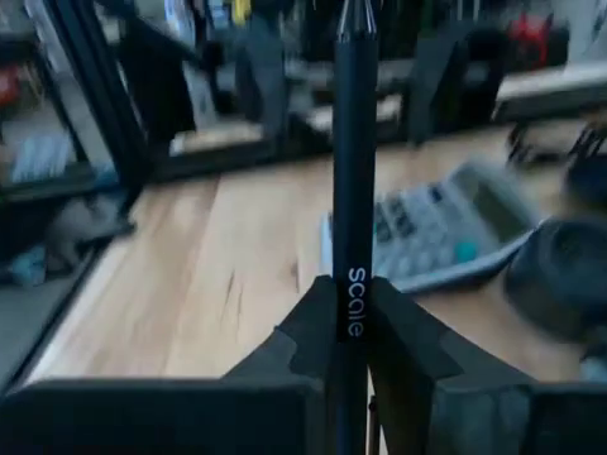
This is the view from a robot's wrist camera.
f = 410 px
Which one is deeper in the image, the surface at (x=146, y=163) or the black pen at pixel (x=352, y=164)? the surface at (x=146, y=163)
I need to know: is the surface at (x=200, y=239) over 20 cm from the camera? yes
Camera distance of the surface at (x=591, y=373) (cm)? 19.0 cm
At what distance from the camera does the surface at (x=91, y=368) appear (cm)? 27.1 cm
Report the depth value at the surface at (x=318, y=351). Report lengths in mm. 66 mm
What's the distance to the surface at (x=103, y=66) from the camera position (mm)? 439 mm
